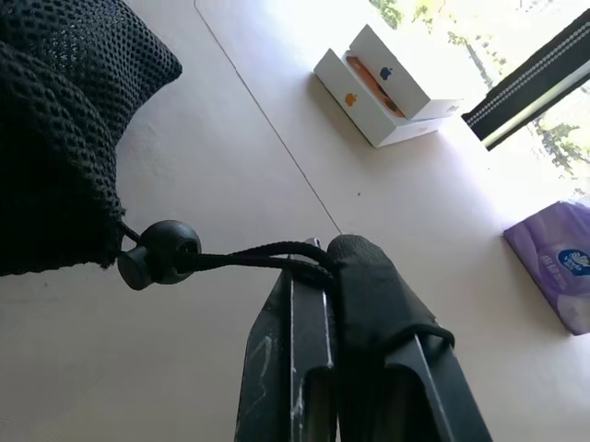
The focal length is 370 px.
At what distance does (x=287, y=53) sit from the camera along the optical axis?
33.5 centimetres

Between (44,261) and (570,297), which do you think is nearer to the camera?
(44,261)

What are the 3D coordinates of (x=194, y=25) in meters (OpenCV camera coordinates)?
(-0.073, -0.148, 0.272)

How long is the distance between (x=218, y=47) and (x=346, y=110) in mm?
125

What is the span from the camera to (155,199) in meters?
0.169

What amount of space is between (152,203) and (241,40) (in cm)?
19.5

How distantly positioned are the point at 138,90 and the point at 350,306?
0.461 ft

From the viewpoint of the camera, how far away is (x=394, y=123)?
31.0cm

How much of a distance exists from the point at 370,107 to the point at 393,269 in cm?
27.1

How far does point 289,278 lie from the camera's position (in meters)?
0.072

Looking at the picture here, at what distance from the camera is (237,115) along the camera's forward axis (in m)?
0.244

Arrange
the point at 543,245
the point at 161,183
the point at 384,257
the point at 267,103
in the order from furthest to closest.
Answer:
the point at 543,245 → the point at 267,103 → the point at 161,183 → the point at 384,257

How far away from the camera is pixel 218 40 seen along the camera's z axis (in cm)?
27.9

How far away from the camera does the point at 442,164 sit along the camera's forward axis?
433 mm

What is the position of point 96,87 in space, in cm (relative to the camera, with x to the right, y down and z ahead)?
(-6.5, -4.5, 12.1)

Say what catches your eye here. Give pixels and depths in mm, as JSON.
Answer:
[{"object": "round toggle", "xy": [159, 255], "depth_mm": 87}]

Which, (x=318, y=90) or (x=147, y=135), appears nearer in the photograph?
(x=147, y=135)

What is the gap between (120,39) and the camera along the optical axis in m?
0.143
